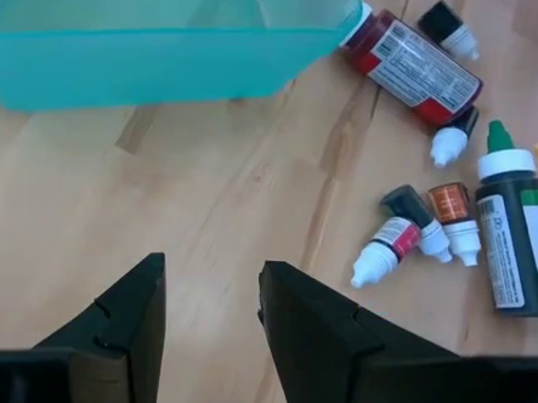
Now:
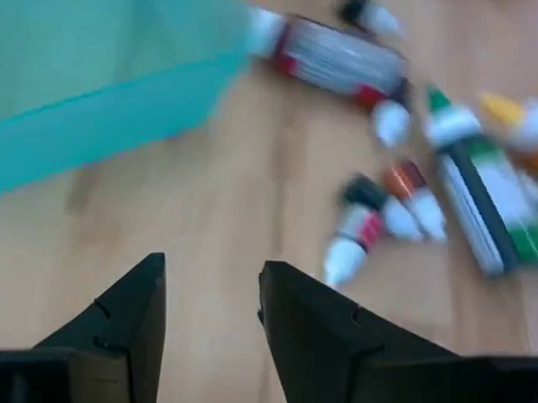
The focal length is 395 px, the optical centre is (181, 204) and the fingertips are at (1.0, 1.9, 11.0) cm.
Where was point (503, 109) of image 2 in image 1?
out of view
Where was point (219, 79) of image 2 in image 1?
[309, 53]
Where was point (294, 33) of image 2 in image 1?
[381, 30]
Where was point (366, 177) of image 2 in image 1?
[413, 191]
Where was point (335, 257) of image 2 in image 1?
[367, 262]
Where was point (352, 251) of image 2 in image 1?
[385, 259]
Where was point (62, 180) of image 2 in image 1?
[119, 114]
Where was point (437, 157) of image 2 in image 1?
[486, 190]
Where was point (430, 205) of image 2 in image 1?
[469, 234]
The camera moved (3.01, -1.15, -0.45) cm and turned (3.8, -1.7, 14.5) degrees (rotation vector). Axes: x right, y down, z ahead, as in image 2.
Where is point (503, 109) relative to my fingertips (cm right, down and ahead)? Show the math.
In image 1: out of view, so can't triangulate
Depth ≈ 24.8 cm
Right of the camera ≈ 20.5 cm
Down from the camera ≈ -6.0 cm
Offset = (right, down, depth) - fingertips = (20.5, -6.0, 24.8) - (1.0, 1.9, 11.0) = (19.5, -7.9, 13.8) cm
Would closing now pinch that exact spot? no
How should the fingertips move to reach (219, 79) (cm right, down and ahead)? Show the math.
In image 1: (309, 53)
Lens distortion: small
Corrected for the turn = (309, 53) rotated by (-3.8, 1.7, -14.5) degrees = (280, 53)
Shift in x = 280 - 219 = 61 px
Pixels from centre = 280 - 181 = 99 px
Depth = (focal length × move right - pixels from centre × move ahead) / shift = (395 × 3.01 - 99 × (-0.45)) / 61 = (1188.95 - (-44.55)) / 61 = 1233.5 / 61 = 20.2 cm
Right of the camera = (x - centre x) × depth / focal length = (219 - 181) × 20.2 / 395 = 1.9 cm
Down from the camera = (y - centre y) × depth / focal length = (79 - 204) × 20.2 / 395 = -6.4 cm
Offset = (right, down, depth) - fingertips = (1.9, -6.4, 20.2) - (1.0, 1.9, 11.0) = (0.9, -8.3, 9.2) cm
Would closing now pinch that exact spot? no
